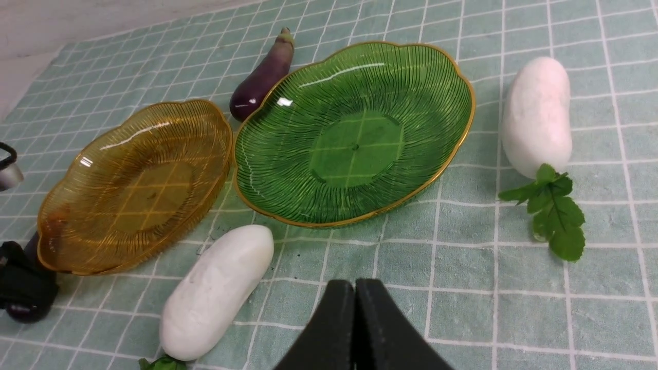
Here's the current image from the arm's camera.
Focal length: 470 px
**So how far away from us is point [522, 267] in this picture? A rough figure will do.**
35 centimeters

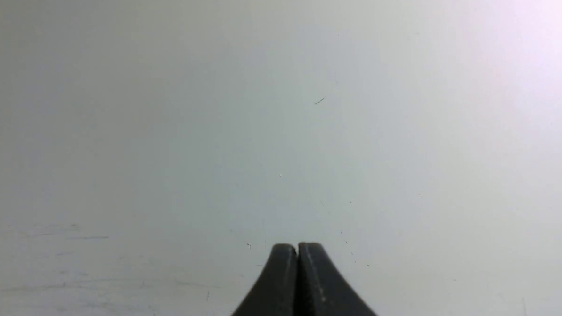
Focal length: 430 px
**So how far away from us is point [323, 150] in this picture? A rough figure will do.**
78 centimeters

